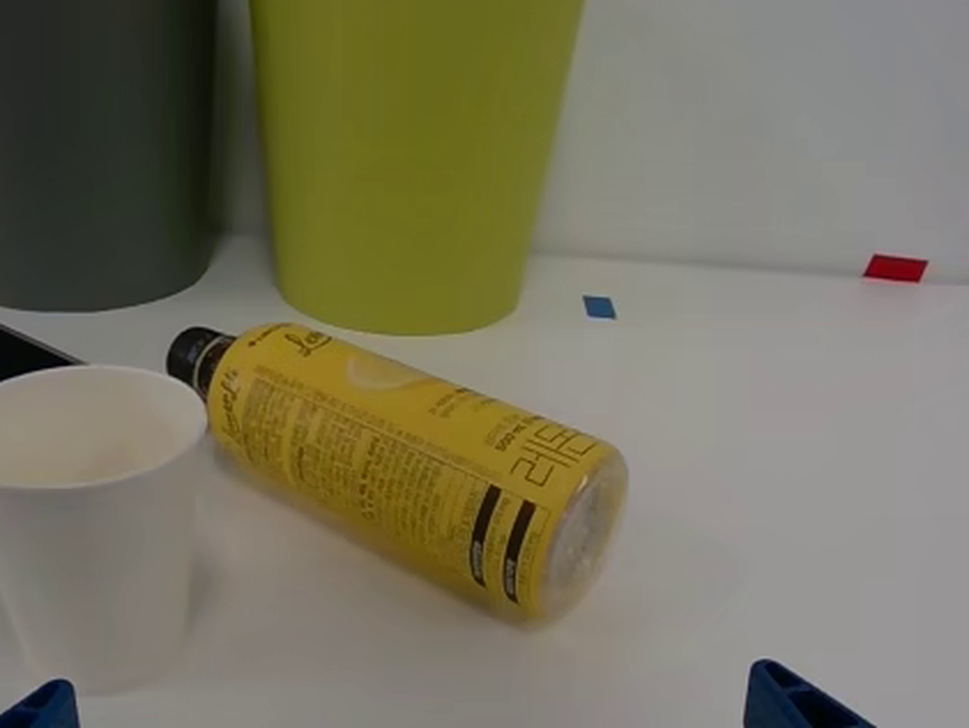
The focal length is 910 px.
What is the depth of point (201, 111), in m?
0.536
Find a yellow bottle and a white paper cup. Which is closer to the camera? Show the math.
Yellow bottle: at (502, 507), depth ≈ 29.1 cm
White paper cup: at (84, 512), depth ≈ 23.5 cm
Depths: 23.5 < 29.1
Answer: white paper cup
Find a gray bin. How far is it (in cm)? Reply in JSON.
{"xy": [54, 77], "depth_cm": 45.5}
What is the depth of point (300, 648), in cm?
30.2
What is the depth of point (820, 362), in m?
0.543
